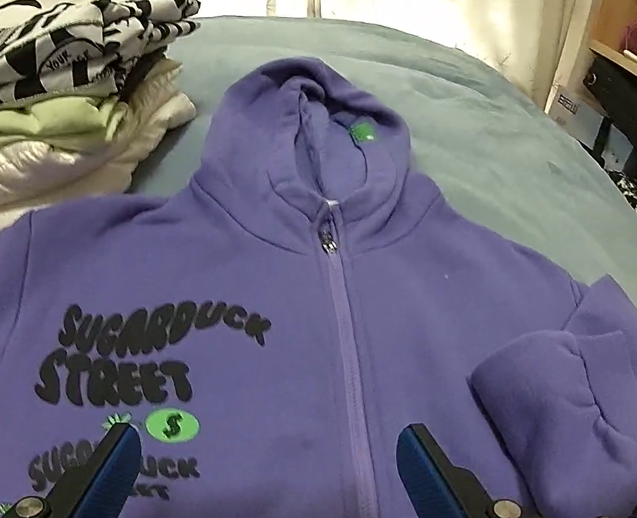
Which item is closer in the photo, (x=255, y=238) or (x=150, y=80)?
(x=255, y=238)

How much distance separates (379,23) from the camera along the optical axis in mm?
1069

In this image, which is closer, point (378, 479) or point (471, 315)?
point (378, 479)

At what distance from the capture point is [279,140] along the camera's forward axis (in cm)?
37.8

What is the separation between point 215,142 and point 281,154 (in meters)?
0.062

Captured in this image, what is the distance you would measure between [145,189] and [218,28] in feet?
2.353

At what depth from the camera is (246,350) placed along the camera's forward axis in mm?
226

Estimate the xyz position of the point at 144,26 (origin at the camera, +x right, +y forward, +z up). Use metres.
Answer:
(-0.133, 0.261, 0.202)

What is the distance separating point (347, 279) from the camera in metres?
0.280

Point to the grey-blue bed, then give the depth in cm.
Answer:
[476, 107], 63.8 cm

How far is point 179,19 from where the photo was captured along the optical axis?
342mm

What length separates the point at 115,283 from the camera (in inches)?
9.60

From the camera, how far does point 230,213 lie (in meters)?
0.298

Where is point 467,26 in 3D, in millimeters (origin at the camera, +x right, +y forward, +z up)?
(505, 1054, 776)

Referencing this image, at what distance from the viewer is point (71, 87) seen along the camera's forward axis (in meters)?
0.220

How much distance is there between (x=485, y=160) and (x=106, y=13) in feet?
1.520

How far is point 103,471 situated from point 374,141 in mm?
421

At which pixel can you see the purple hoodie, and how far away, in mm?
(425, 310), 269 mm
